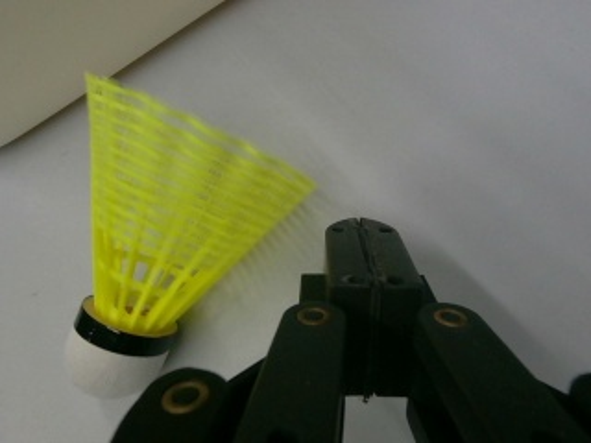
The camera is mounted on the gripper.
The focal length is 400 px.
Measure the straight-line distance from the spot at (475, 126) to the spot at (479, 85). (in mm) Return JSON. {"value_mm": 17}
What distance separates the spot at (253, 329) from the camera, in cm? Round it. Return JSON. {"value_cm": 12}
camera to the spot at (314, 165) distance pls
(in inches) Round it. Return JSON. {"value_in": 6}
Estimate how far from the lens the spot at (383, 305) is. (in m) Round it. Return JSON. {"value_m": 0.07}
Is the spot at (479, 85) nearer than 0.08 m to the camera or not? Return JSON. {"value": false}
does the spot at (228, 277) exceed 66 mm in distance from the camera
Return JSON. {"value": true}
